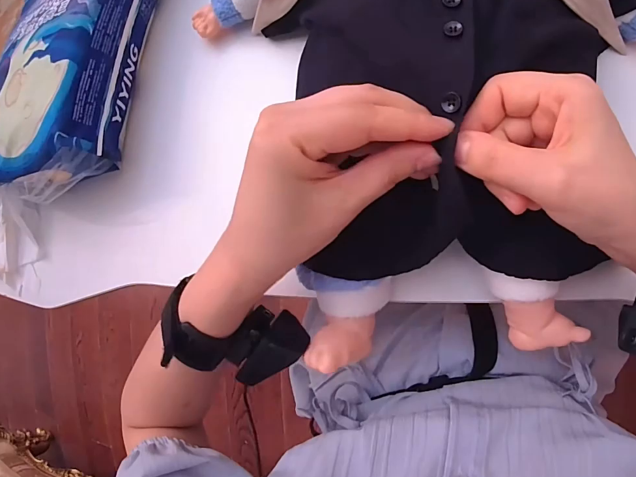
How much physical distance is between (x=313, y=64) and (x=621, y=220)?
0.701 ft

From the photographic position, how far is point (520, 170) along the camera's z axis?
14.7 centimetres

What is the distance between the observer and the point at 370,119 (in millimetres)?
165

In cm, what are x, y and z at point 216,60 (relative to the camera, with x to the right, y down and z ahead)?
(-10.7, -16.9, 35.4)

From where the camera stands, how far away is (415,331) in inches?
15.04

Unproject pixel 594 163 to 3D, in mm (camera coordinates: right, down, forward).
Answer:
(112, -31, 133)

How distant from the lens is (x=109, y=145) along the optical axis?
333 mm

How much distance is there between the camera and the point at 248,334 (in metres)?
0.252

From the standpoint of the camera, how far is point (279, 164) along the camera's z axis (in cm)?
16.9

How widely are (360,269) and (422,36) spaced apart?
138 millimetres

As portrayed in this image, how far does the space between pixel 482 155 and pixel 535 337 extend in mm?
144

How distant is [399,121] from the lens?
168 mm

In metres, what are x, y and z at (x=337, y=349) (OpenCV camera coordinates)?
(0.010, 0.069, 0.242)

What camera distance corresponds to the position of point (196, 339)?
231mm

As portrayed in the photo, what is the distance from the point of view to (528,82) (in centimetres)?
15.2
